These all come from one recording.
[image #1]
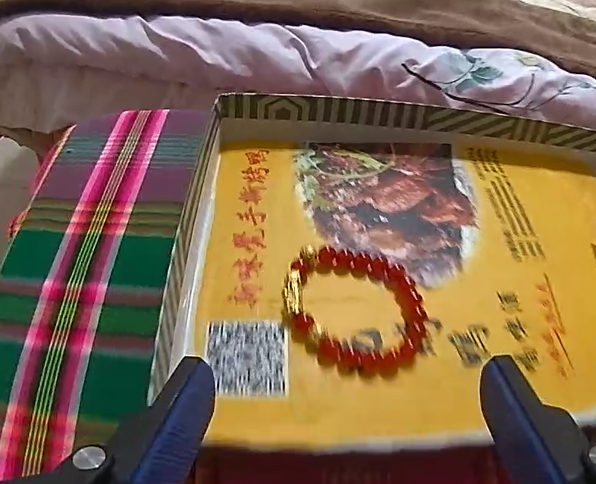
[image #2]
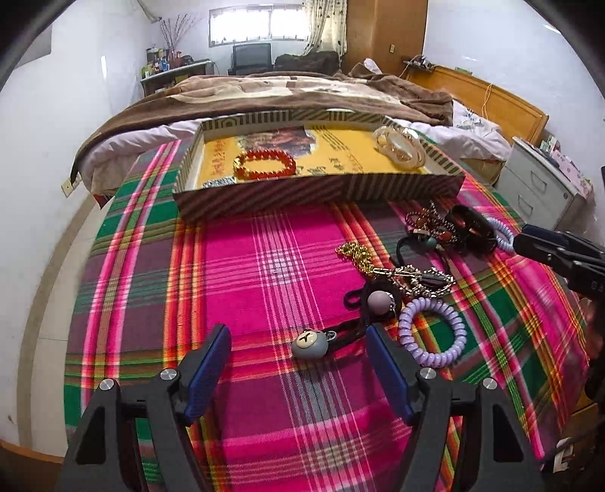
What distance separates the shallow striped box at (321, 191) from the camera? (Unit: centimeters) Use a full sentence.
The shallow striped box at (321, 191) sits 19.9 centimeters from the camera.
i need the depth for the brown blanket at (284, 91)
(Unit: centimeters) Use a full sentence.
In camera coordinates, the brown blanket at (284, 91) has a depth of 83.0 centimeters.
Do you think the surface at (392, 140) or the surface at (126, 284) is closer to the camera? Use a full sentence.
Of the surface at (392, 140) and the surface at (126, 284), the one in front from the camera's view is the surface at (126, 284).
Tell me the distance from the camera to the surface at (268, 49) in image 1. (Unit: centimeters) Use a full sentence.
The distance from the camera to the surface at (268, 49) in image 1 is 56.5 centimeters.
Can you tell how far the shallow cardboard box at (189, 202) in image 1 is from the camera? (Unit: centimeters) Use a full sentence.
Seen from the camera, the shallow cardboard box at (189, 202) in image 1 lies at a depth of 23.6 centimeters.
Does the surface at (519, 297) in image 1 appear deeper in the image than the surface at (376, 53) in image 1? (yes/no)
no
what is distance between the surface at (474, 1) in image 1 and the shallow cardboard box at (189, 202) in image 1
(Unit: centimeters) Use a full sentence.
Going straight from the surface at (474, 1) in image 1 to the shallow cardboard box at (189, 202) in image 1 covers 79.2 centimeters.
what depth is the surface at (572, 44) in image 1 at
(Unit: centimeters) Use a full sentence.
The range from the camera to the surface at (572, 44) in image 1 is 71.9 centimeters.
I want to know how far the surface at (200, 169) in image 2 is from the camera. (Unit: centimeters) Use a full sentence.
The range from the camera to the surface at (200, 169) in image 2 is 25.4 centimeters.
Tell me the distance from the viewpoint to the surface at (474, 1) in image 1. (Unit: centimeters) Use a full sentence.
The surface at (474, 1) in image 1 has a depth from the camera of 76.5 centimeters.
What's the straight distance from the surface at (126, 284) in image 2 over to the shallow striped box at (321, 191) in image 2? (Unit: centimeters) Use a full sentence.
The actual distance between the surface at (126, 284) in image 2 and the shallow striped box at (321, 191) in image 2 is close to 18.4 centimeters.
